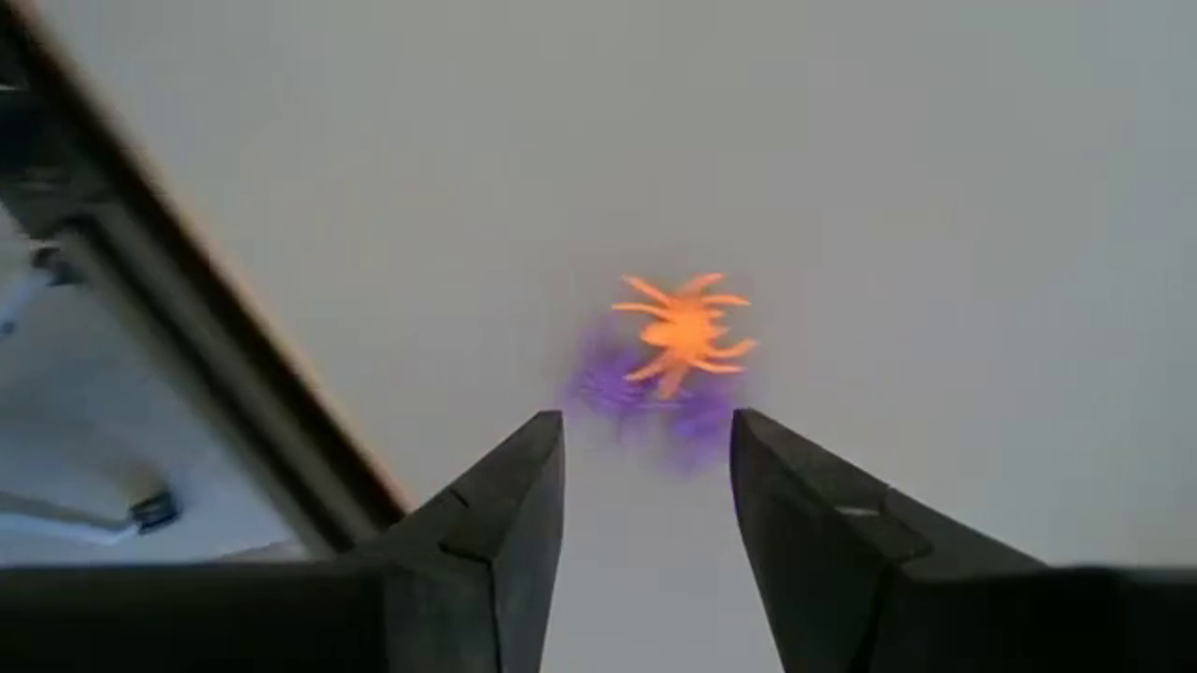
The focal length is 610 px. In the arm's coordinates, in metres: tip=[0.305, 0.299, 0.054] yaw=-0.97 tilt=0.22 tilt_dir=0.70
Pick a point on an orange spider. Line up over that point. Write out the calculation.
Orange spider: pixel (683, 337)
Going straight down, the gripper lands at: (640, 369)
Gap right in the picture ≈ 0.012 m
Gap up in the picture ≈ 0.009 m
Picture right, in the arm's axes = (cos(yaw), sin(yaw)) = (cos(-0.97), sin(-0.97)) = (0.565, -0.825)
Picture up, in the arm's axes = (-sin(yaw), cos(yaw)) = (0.825, 0.565)
Move = gap right × picture right + gap up × picture up = 0.012 × (0.565, -0.825) + 0.009 × (0.825, 0.565) = (0.014, -0.005) m
Goal = tip + move = (0.305, 0.299) + (0.014, -0.005) = (0.319, 0.294) m
Distance to move = √(0.014² + (-0.005)²) = 0.015 m
Lined up before moving (within 0.02 m)? 0.015 < 0.02, so yes
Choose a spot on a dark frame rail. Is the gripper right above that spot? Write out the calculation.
Dark frame rail: pixel (206, 356)
Going straight down, the gripper lands at: (640, 369)
Gap right in the picture ≈ -0.118 m
Gap up in the picture ≈ 0.005 m
Picture right, in the arm's axes = (cos(yaw), sin(yaw)) = (cos(-0.97), sin(-0.97)) = (0.565, -0.825)
Picture up, in the arm's axes = (-sin(yaw), cos(yaw)) = (0.825, 0.565)
Move = gap right × picture right + gap up × picture up = -0.118 × (0.565, -0.825) + 0.005 × (0.825, 0.565) = (-0.063, 0.100) m
Goal = tip + move = (0.305, 0.299) + (-0.063, 0.100) = (0.242, 0.399) m
Distance to move = √((-0.063)² + 0.100²) = 0.118 m
Lined up (within 0.02 m)? 0.118 ≥ 0.02, so no
